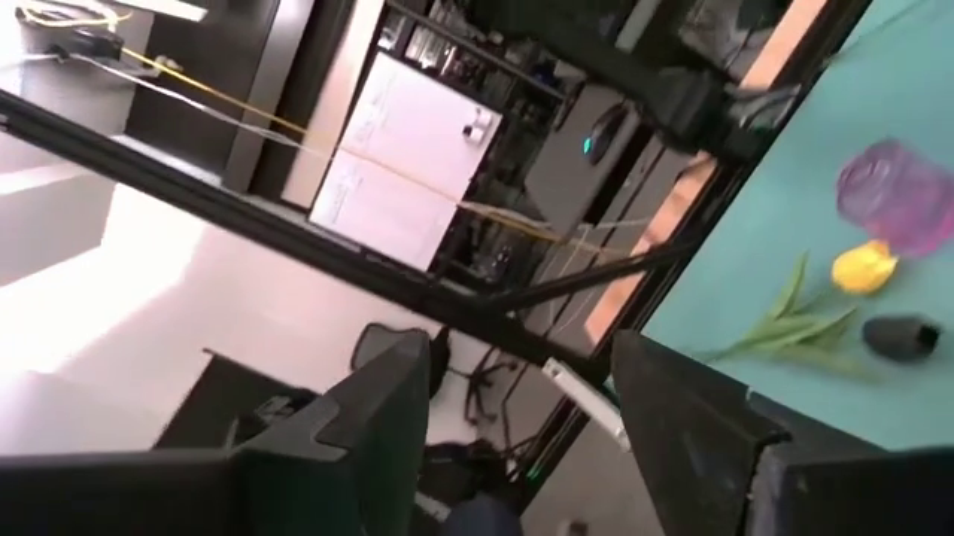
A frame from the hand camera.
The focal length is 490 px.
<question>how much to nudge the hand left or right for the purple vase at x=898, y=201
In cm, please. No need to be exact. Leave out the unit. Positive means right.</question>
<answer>+29</answer>
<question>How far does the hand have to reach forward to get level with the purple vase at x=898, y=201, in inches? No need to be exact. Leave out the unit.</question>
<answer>10</answer>
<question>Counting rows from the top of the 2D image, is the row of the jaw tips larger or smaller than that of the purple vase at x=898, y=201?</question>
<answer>larger</answer>
